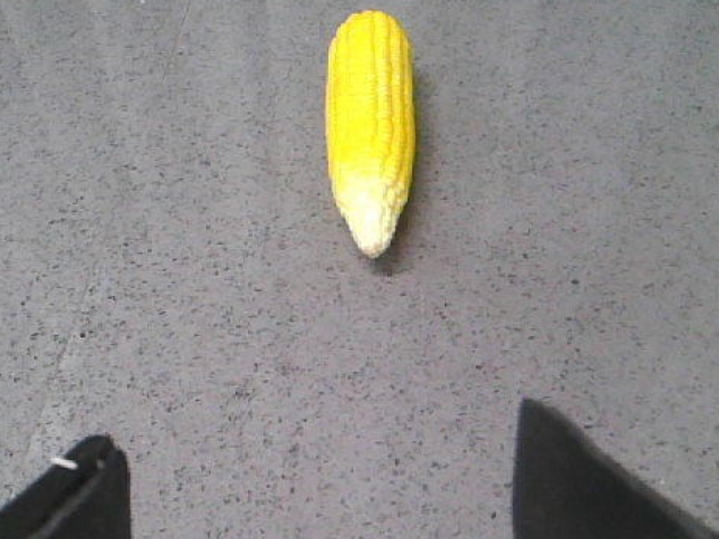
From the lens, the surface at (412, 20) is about 547 mm away.
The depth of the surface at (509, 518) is 289 mm.
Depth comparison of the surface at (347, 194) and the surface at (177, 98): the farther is the surface at (177, 98).
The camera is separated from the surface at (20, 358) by 333 mm.
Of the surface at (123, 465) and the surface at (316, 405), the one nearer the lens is the surface at (123, 465).
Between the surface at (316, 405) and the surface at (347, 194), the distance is 106 mm.
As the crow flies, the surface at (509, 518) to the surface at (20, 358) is 218 mm.
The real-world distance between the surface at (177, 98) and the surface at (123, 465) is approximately 400 mm.
